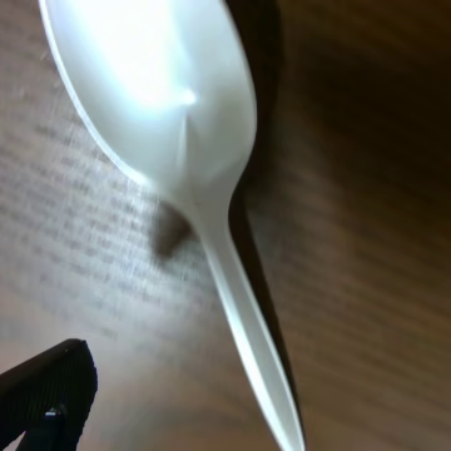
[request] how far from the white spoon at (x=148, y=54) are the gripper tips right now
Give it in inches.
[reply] 3.0
